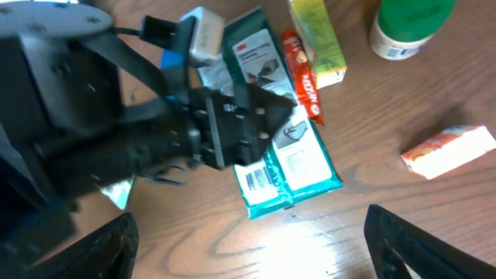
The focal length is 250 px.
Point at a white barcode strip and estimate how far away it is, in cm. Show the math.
Location: (259, 180)
Edge pixels: (247, 184), (268, 175)
Apparent size = sqrt((268 - 247)^2 + (184 - 175)^2) = 23 px
Physical size: about 3.3 cm
Distance = focal length * physical size / apparent size = 250 * 3.3 / 23 = 35.9 cm
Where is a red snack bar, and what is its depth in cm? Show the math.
Location: (297, 60)
Edge pixels: (288, 29), (316, 122)
Apparent size = sqrt((316 - 288)^2 + (122 - 29)^2) = 97 px
Physical size: about 14.7 cm
Distance = focal length * physical size / apparent size = 250 * 14.7 / 97 = 37.9 cm
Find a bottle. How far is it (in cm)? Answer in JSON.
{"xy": [408, 19], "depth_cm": 25.2}
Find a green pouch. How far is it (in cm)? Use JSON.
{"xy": [291, 175], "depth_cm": 35.4}
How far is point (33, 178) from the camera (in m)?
0.131
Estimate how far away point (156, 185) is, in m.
0.439
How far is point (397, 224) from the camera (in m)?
0.076
